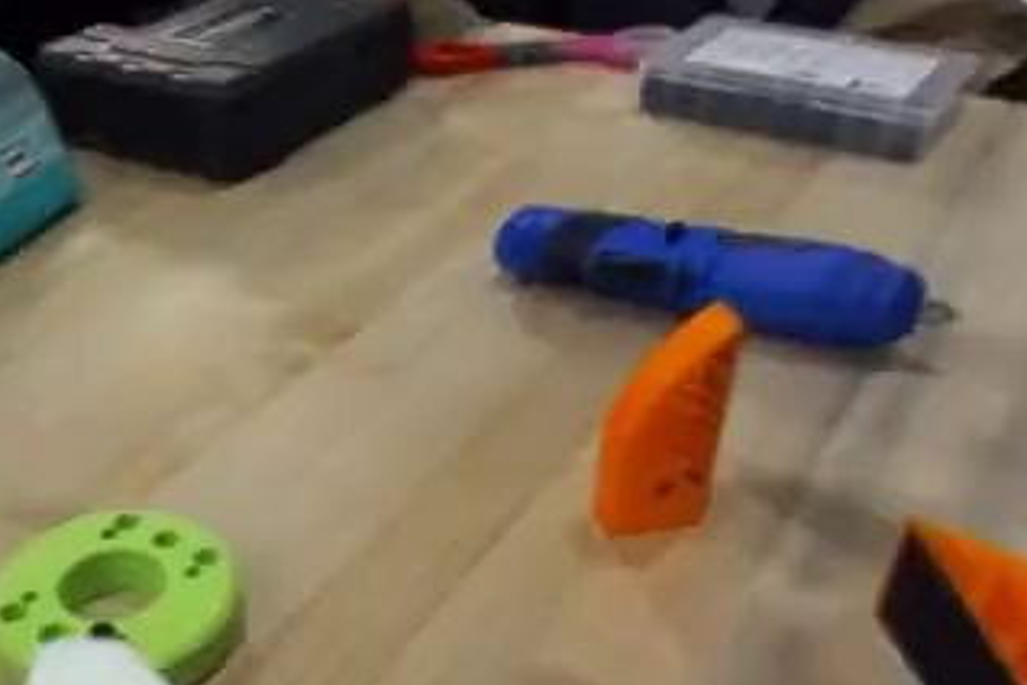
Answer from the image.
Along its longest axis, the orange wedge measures 8.5 centimetres.
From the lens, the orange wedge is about 42.6 centimetres away.
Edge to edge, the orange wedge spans 4.1 centimetres.
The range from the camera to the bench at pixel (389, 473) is 49.2 centimetres.
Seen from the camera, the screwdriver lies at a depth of 55.8 centimetres.
